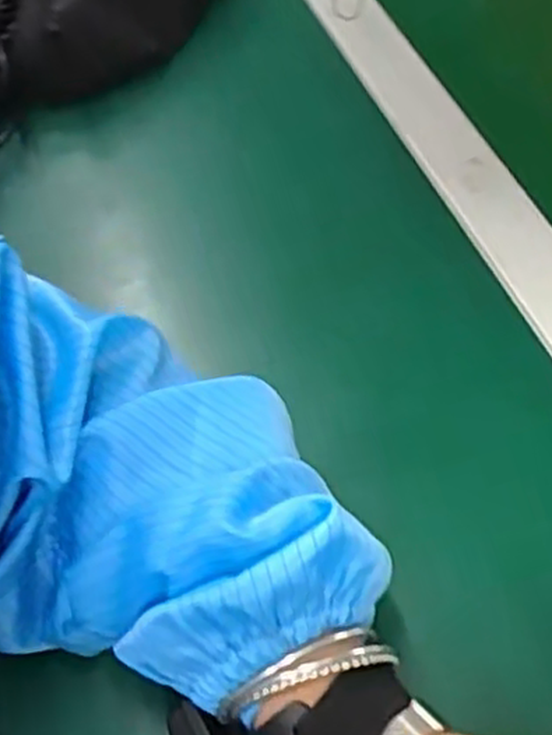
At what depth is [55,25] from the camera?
0.50 meters

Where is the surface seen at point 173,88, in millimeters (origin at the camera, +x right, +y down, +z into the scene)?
(-66, -180, 523)

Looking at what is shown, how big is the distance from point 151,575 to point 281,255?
9.84 inches

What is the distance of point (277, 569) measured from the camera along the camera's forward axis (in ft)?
0.85

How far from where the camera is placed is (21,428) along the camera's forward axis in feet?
0.93

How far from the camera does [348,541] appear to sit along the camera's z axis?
0.27m

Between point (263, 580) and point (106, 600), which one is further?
point (106, 600)

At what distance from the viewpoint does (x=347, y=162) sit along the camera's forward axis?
47.8 cm

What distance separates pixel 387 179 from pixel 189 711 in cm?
30.7

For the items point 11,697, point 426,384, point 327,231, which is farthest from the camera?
point 327,231

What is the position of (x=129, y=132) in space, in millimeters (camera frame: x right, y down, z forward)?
(-94, -151, 520)

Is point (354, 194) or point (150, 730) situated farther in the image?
point (354, 194)

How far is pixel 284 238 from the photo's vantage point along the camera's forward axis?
481 millimetres

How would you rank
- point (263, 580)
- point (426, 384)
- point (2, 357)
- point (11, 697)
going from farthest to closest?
point (426, 384) → point (11, 697) → point (2, 357) → point (263, 580)

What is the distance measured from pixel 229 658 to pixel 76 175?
1.117ft

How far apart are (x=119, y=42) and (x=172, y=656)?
394 mm

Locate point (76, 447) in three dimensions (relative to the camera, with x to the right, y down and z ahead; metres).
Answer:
(-0.073, 0.029, 0.299)

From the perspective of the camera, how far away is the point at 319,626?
275mm

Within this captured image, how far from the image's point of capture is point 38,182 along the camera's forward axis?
0.50 metres

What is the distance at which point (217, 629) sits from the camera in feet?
0.87

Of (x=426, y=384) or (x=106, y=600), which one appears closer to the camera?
(x=106, y=600)

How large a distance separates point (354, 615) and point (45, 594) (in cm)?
12.6

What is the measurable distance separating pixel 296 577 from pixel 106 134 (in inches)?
14.04
